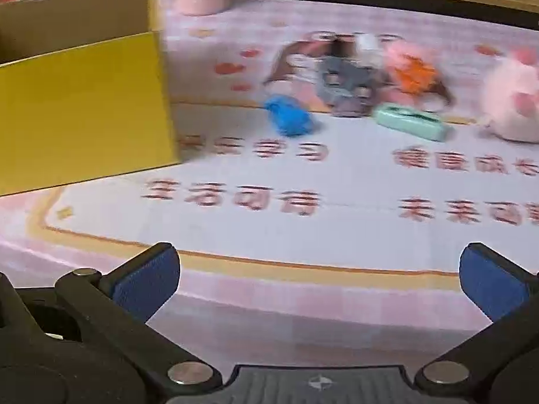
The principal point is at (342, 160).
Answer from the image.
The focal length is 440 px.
Operator: Give three numbers, x, y, z, in centimeters: the position of the blue toy relative to the camera, with axes x right, y down, z forward.
Robot: -2.8, -2.5, 39.6
Operator: Give the position of the pink plush in the camera frame (x right, y down, z forward), in centimeters.
Robot: 19.6, -4.0, 37.2
